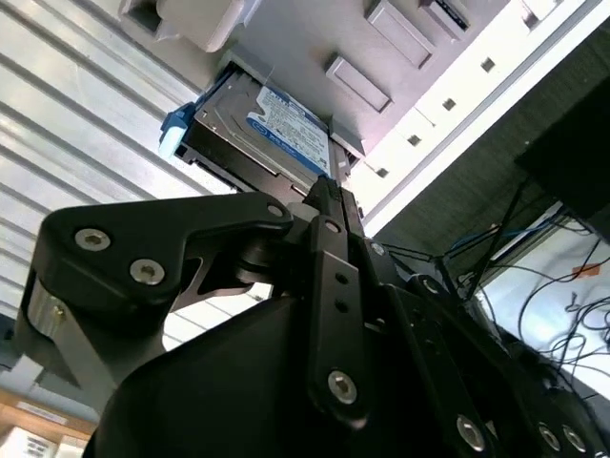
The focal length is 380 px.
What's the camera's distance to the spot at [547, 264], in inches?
47.8 in.

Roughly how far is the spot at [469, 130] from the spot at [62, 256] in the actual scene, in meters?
0.324 m.

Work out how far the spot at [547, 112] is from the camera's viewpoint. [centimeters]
108.0 cm.

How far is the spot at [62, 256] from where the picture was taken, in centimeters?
6.7 cm.

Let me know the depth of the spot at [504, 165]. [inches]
46.1 in.

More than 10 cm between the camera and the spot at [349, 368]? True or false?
False.

